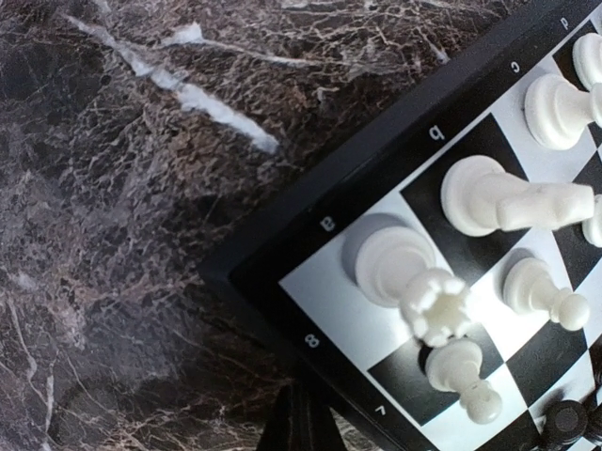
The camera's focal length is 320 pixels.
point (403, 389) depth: 7.6 centimeters
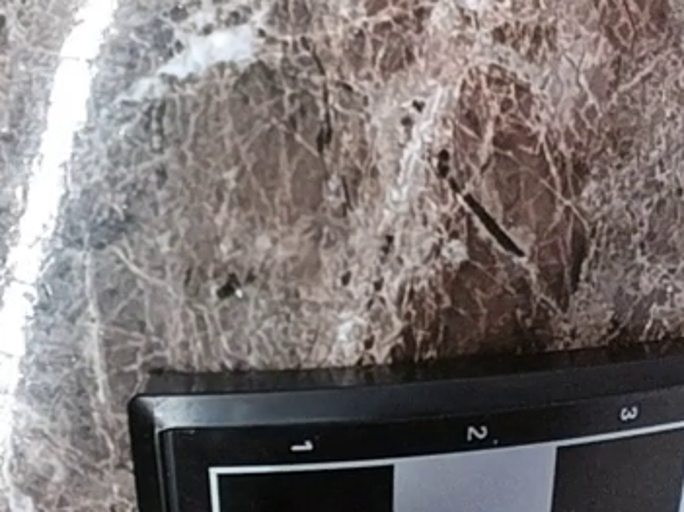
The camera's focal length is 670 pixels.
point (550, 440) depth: 11.9 centimeters
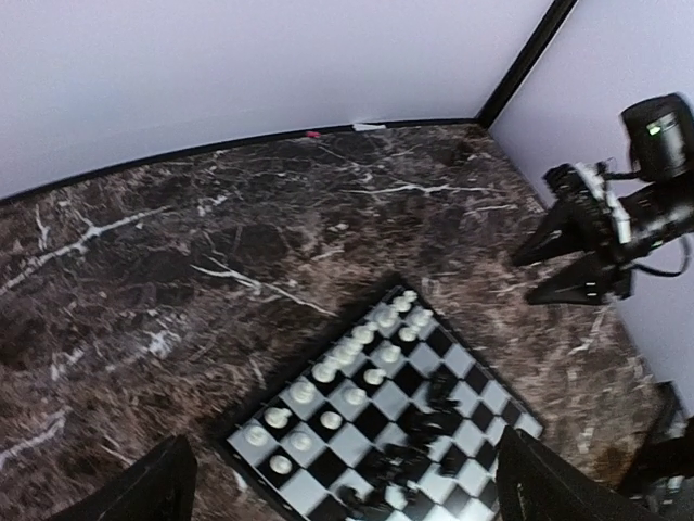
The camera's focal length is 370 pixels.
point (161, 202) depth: 41.7 centimeters
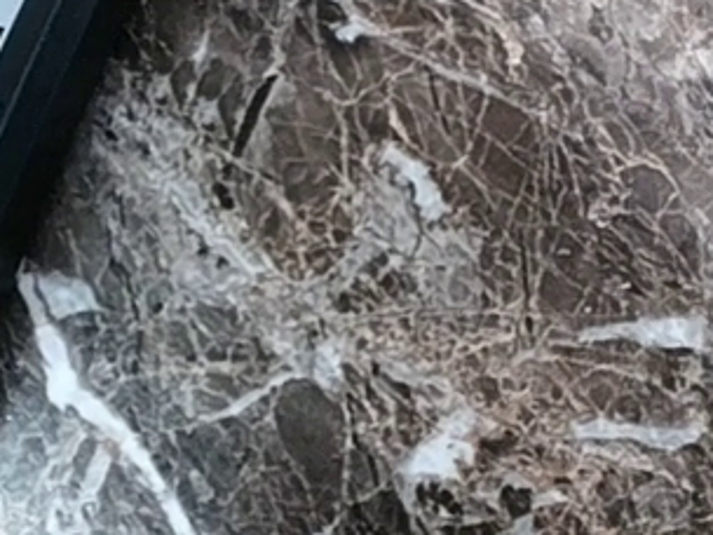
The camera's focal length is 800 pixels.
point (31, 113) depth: 13.4 centimeters
